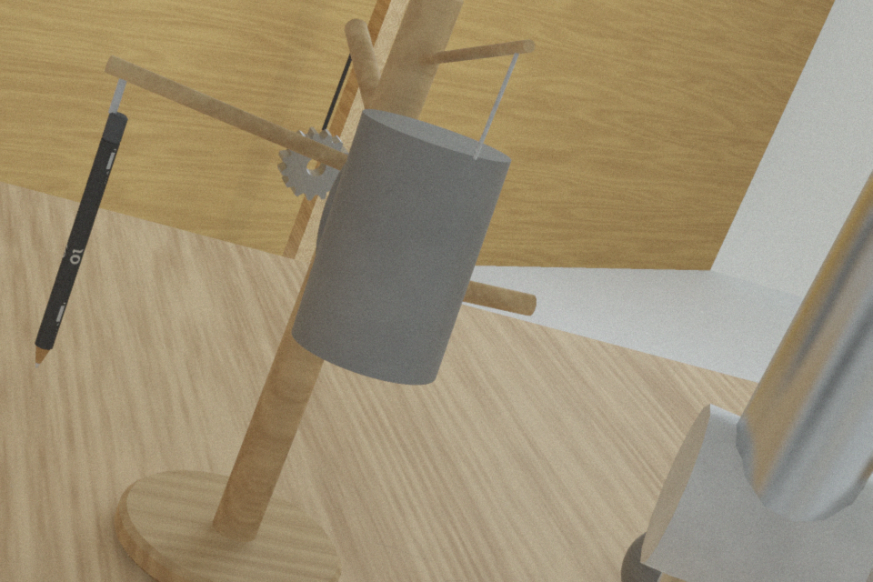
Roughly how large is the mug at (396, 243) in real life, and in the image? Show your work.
Physical span ≈ 10.9 cm
Edges: (352, 371), (437, 126)
Apparent span = √((437 − 352)² + (371 − 126)²) = 259 px
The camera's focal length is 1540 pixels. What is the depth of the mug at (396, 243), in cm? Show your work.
Depth = focal length × physical span ÷ apparent span = 1540 × 10.9 ÷ 259 = 64.8 cm
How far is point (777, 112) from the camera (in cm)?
583.6
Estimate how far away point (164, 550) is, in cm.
72.9
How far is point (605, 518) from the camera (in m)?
0.998
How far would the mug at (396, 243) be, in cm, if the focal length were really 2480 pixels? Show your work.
Depth = focal length × physical span ÷ apparent span = 2480 × 10.9 ÷ 259 = 104.4 cm
